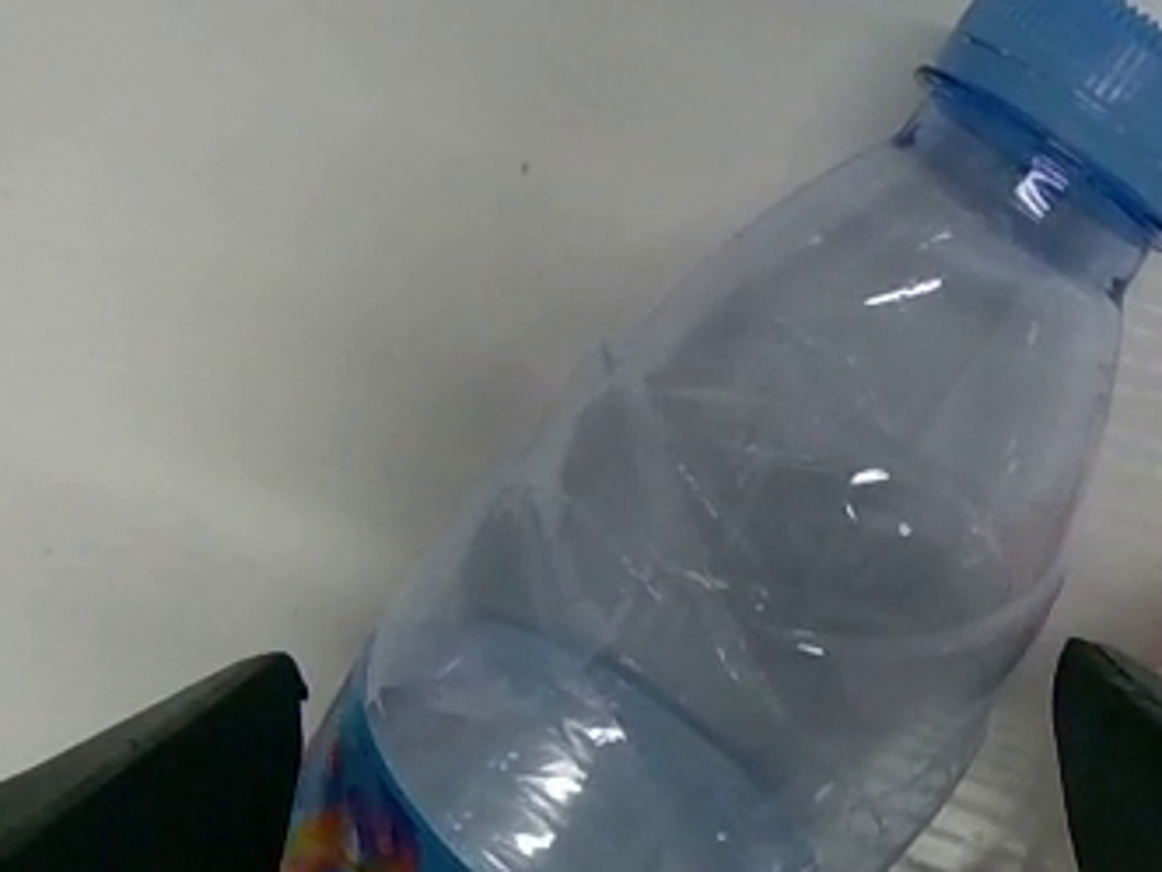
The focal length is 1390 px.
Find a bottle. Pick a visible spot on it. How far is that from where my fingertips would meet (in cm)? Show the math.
Where the fingertips would meet: pixel (675, 679), depth ≈ 14.9 cm
Bottle: pixel (628, 761), depth ≈ 13.5 cm
Ahead = object depth - fingertip depth = 13.5 - 14.9 = -1.4 cm
Right of the fingertips ≈ -0.4 cm
Down from the fingertips ≈ 0.6 cm
Distance = √(ahead² + right² + down²) = √((-1.4)² + (-0.4)² + 0.6²) = 1.6 cm
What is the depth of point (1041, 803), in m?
0.183
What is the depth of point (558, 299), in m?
0.186
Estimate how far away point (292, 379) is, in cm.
19.8
